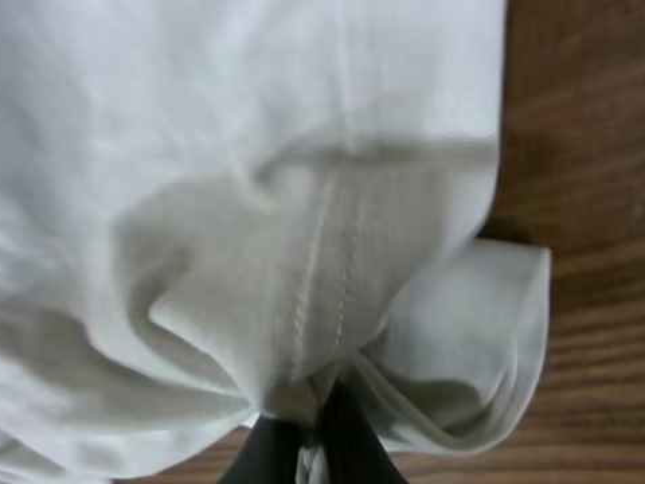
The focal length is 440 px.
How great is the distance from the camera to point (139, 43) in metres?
0.09

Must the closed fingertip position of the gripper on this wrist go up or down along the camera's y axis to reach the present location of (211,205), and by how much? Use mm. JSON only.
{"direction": "up", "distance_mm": 43}

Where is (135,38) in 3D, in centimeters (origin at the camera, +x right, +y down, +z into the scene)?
(-3.8, -4.2, 8.8)

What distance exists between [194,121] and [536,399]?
97 mm

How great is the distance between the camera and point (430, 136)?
0.08 meters

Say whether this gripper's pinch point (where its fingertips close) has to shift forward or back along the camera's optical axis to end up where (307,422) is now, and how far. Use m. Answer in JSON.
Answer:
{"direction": "back", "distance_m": 0.019}

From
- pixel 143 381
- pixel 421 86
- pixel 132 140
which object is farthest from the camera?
pixel 143 381

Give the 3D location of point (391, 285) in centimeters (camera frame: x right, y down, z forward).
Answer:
(1.4, 0.9, 9.1)

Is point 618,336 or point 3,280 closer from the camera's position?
point 618,336

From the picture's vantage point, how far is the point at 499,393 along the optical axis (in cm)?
9.7

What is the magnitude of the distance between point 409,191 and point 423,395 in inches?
1.95

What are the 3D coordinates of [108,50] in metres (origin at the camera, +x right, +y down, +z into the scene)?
(-0.045, -0.041, 0.091)

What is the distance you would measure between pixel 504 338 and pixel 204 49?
84 millimetres

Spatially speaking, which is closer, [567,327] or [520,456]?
[567,327]

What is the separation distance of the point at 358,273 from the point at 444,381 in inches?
1.32

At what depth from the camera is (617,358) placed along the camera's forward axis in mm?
86

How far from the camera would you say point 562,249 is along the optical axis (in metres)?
0.08

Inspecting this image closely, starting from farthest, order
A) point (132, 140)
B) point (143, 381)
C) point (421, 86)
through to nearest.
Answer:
point (143, 381), point (132, 140), point (421, 86)

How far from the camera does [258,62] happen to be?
8.3cm

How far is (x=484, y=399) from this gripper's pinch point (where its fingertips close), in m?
0.04

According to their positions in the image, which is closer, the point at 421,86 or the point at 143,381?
the point at 421,86

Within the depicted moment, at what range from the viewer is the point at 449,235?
0.277 ft

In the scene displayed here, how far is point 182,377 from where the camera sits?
0.12 m

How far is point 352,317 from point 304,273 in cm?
1.4

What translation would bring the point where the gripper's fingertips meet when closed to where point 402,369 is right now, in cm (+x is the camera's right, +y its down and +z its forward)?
(1.9, -0.5, 0.5)

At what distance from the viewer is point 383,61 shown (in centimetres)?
7.6

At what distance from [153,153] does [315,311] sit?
5.1cm
